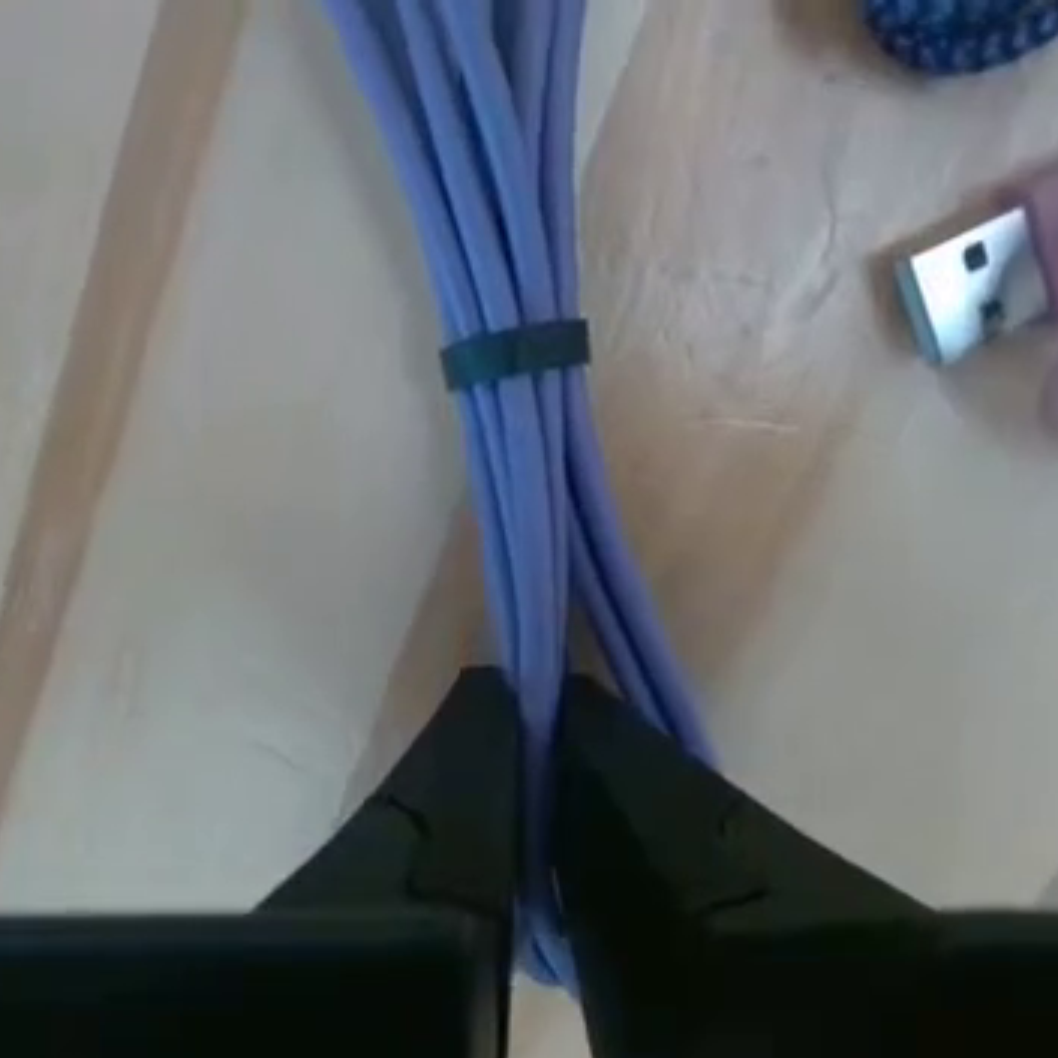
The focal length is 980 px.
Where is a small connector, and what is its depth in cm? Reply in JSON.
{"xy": [972, 290], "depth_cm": 10.0}
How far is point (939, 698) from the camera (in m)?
0.115
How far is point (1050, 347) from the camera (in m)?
0.104
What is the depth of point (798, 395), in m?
0.106
